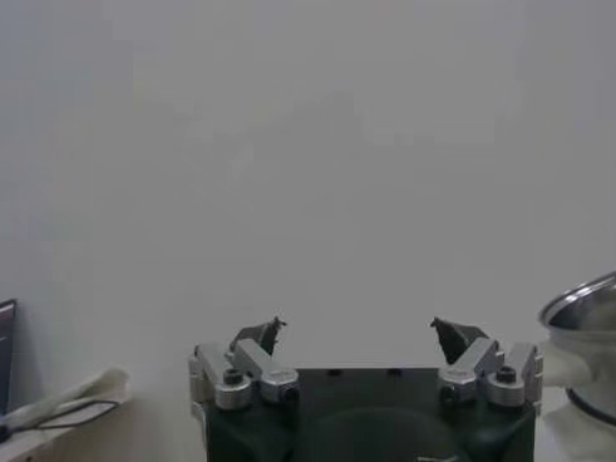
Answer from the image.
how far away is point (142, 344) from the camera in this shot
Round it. roughly 28 in
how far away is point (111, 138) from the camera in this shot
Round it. roughly 29 in
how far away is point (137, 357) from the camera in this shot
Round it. roughly 28 in
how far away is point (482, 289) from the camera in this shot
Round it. roughly 25 in
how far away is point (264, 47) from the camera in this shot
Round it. roughly 27 in
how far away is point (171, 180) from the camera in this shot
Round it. roughly 28 in
